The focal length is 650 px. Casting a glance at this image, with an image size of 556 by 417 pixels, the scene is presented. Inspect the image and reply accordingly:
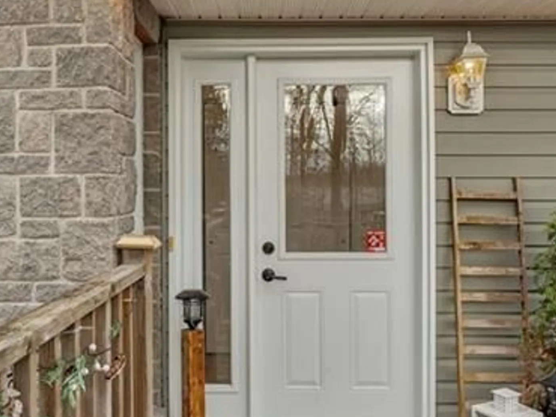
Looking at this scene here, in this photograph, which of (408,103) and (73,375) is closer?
(73,375)

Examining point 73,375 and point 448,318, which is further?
point 448,318

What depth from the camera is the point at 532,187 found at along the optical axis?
3.37m

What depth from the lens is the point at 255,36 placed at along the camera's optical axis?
130 inches

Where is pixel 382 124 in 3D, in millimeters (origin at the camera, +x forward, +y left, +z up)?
(3451, -548, 451)

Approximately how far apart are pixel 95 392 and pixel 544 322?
205 cm

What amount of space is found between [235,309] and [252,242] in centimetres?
37

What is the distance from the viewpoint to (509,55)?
10.9 feet

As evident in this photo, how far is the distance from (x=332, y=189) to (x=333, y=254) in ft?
1.12

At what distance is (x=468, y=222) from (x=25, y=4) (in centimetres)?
230

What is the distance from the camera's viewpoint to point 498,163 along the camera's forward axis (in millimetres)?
3366

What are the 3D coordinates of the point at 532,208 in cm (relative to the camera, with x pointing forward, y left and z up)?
(337, -129, 1)

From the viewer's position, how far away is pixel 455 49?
10.9 ft

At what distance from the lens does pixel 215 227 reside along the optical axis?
3.47m

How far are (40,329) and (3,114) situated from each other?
3.78ft

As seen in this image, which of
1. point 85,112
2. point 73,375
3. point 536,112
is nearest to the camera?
point 73,375

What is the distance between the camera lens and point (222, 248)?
346 centimetres

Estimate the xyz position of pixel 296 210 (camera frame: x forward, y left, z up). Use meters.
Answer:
(3.47, -0.09, 0.00)

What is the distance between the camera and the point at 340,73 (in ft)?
11.3

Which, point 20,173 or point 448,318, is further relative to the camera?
point 448,318

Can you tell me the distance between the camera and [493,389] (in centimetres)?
319

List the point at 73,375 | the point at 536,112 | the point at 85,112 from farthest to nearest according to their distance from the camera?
the point at 536,112, the point at 85,112, the point at 73,375

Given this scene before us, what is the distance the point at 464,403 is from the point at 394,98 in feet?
5.14
